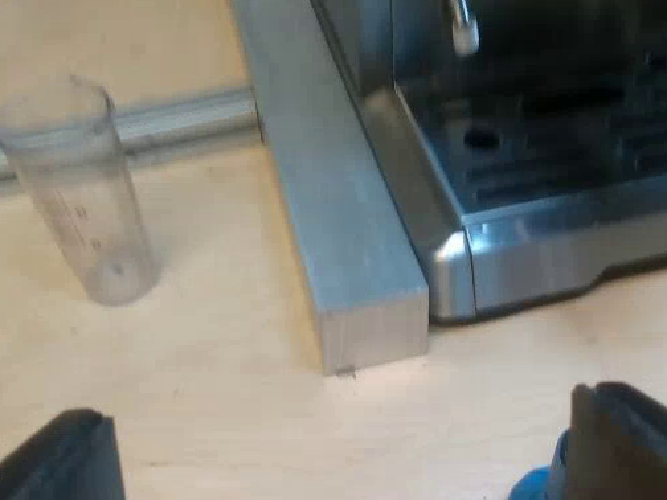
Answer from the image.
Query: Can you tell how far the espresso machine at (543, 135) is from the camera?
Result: 16.0 in
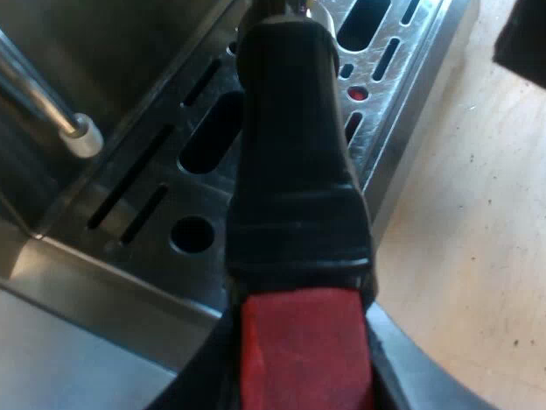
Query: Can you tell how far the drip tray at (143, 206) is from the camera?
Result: 9.2 in
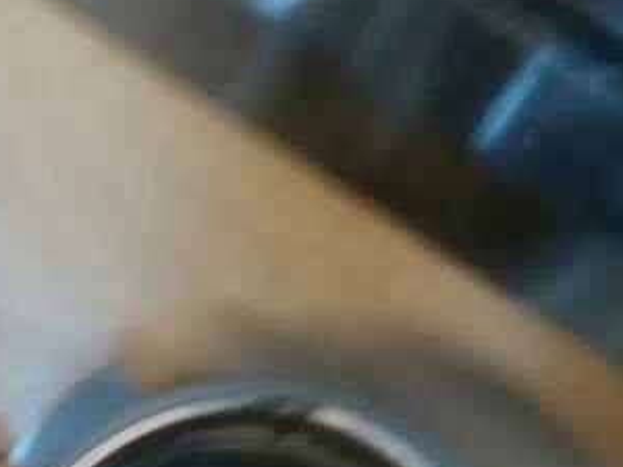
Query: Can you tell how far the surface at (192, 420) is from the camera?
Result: 5.7 in
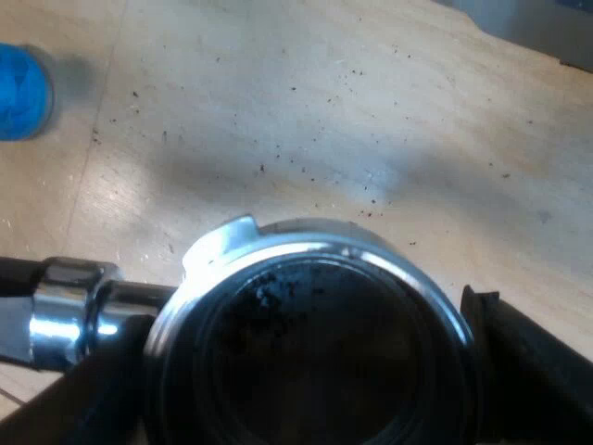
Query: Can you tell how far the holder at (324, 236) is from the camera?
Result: 4.0 in
